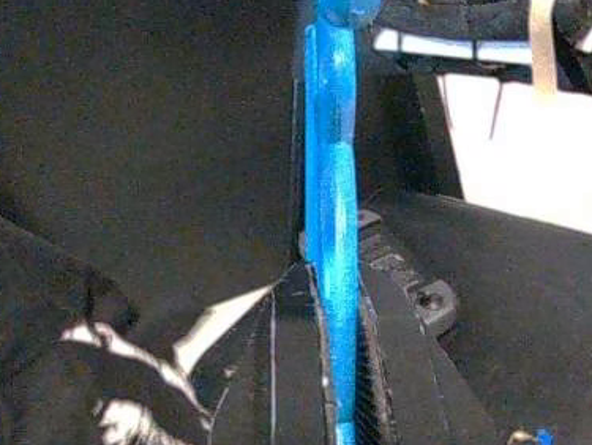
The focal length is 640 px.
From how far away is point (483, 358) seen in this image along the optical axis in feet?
1.931

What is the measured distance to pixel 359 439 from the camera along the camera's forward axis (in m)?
0.081

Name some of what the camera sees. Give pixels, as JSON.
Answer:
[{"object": "blue hanger", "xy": [337, 191]}]

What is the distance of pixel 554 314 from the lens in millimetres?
607

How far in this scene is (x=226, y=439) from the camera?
2.87 inches

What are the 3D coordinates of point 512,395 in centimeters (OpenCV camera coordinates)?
(18.2, 14.5, 55.3)

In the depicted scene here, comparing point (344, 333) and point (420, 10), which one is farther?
point (420, 10)

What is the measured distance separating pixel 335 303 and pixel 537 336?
21.99 inches

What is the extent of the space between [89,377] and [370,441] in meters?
0.283

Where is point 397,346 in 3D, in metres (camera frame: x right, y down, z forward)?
(0.013, 0.016, 0.083)

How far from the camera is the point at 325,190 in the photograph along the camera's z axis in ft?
0.307

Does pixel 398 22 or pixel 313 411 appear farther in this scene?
pixel 398 22

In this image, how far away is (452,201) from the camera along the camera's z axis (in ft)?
2.626

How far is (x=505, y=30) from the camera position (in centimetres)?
47.5

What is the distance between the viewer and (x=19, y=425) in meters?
0.304

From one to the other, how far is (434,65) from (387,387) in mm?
527
